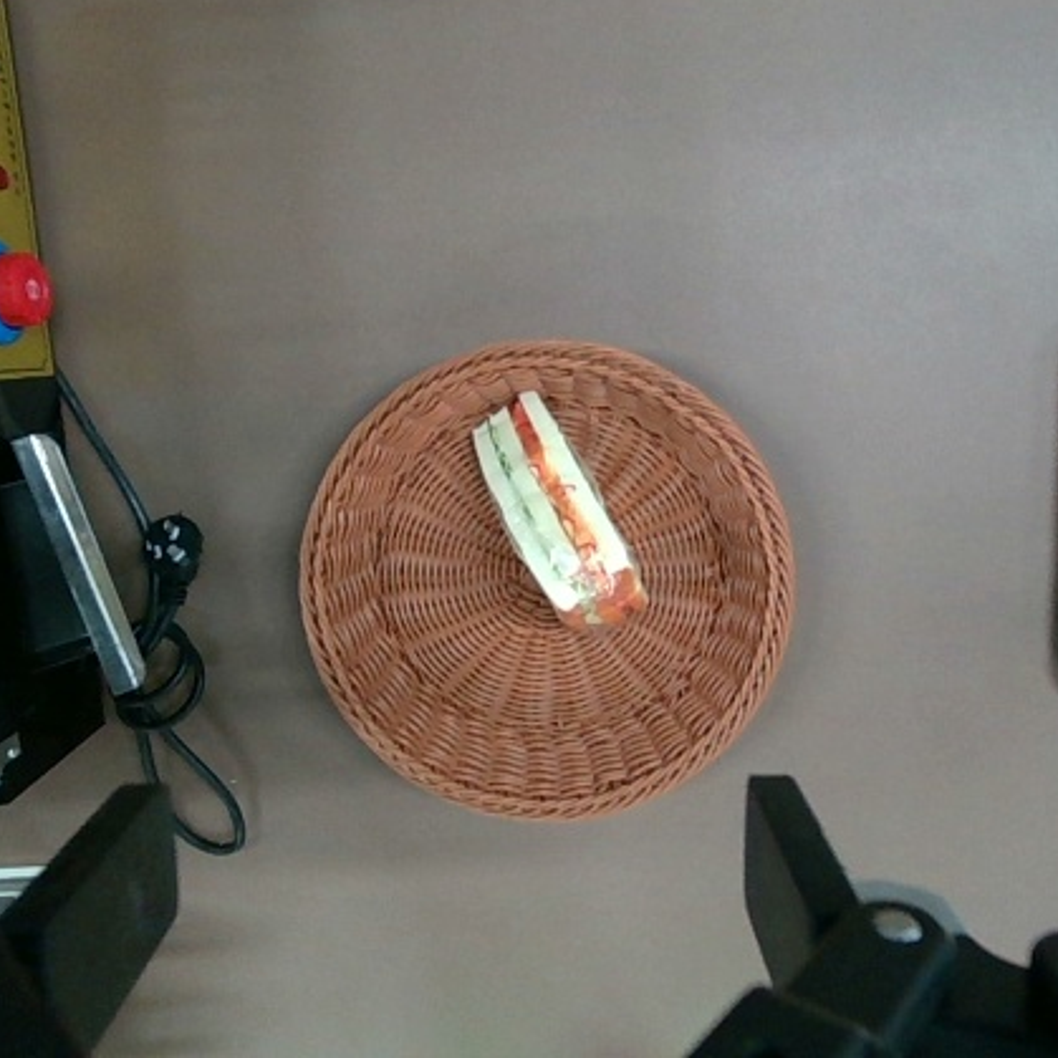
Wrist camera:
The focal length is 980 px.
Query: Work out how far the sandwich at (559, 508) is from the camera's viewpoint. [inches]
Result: 20.7 in
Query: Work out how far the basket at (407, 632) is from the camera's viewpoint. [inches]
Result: 24.7 in
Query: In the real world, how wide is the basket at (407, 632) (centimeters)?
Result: 29.3 cm
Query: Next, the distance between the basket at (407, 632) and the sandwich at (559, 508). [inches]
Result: 6.5 in
